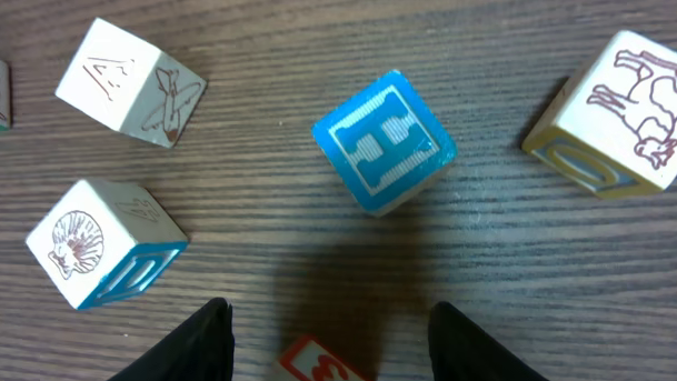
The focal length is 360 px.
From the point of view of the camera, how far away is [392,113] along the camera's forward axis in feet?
0.324

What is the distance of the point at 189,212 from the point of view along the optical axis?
0.469ft

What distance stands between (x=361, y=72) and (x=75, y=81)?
3.94 inches

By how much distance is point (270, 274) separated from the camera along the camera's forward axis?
0.441ft

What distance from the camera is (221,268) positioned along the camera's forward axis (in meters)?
0.138

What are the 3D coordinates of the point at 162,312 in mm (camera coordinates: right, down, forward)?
(-69, 48, 141)

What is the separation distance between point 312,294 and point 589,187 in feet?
0.322

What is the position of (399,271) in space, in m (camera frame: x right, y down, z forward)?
(0.021, 0.028, 0.126)

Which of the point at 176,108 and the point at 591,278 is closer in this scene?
the point at 591,278

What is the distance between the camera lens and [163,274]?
142 millimetres

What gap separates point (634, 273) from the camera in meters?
0.113

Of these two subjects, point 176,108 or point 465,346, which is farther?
point 176,108

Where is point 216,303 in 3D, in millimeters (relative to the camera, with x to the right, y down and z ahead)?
(-30, 28, 89)

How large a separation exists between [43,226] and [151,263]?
1.38 inches

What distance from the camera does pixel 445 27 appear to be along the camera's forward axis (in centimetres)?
13.2

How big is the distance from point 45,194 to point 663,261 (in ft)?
0.771

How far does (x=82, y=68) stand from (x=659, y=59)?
171mm

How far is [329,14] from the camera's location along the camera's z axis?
5.55 inches

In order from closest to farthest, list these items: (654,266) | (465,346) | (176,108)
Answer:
(465,346) < (654,266) < (176,108)

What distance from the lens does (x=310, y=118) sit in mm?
138

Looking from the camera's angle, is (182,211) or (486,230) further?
(182,211)

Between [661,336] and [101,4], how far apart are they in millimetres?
249

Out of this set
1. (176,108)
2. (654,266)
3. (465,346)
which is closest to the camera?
(465,346)
